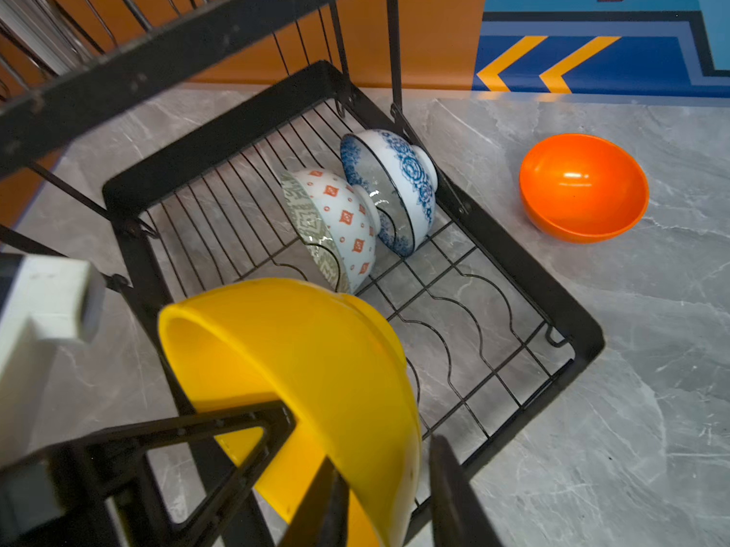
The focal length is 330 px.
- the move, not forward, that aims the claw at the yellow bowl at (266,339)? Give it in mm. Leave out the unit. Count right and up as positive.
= -32, 32
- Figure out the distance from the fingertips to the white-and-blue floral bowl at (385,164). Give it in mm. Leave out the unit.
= 200
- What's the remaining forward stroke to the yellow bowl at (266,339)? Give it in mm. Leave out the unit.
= 8
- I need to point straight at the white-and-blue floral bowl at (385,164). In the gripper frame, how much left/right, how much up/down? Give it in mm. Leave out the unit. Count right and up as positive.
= 1, 41
